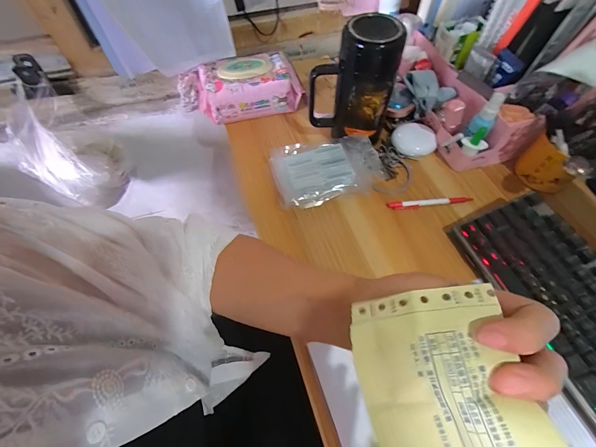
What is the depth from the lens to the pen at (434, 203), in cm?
49.4
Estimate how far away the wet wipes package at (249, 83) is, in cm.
58.0
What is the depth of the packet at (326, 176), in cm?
50.4
